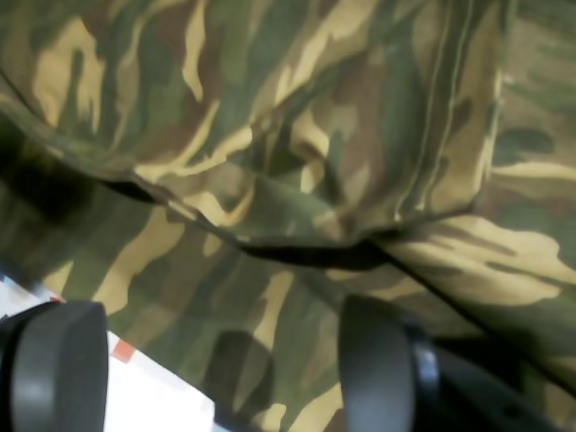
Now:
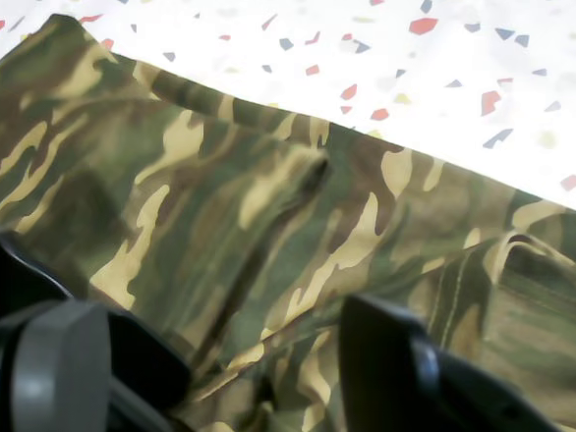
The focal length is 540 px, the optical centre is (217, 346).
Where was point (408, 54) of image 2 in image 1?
out of view
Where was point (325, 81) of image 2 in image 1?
out of view
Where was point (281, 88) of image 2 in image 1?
out of view
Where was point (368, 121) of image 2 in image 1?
out of view
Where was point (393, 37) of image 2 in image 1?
out of view
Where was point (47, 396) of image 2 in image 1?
on the gripper
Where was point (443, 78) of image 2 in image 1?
out of view
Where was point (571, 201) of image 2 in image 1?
out of view
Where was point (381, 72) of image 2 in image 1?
out of view
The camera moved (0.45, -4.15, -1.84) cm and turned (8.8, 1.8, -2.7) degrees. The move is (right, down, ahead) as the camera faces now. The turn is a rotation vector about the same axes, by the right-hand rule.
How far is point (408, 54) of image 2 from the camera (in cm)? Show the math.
Match in image 1: out of view, so can't triangulate
Depth by eye ≈ 31.0 cm
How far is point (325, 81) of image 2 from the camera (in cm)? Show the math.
Match in image 1: out of view, so can't triangulate
Depth by eye ≈ 31.7 cm
